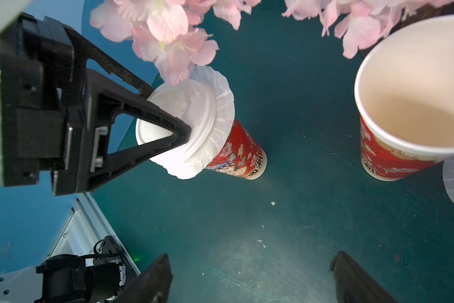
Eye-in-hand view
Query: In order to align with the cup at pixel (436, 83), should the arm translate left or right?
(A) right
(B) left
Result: (A) right
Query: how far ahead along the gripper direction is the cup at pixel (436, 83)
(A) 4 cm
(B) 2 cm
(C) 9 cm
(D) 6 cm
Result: (C) 9 cm
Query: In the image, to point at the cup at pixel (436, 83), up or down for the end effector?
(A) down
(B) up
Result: (B) up
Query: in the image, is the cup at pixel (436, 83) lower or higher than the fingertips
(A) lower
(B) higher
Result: (B) higher
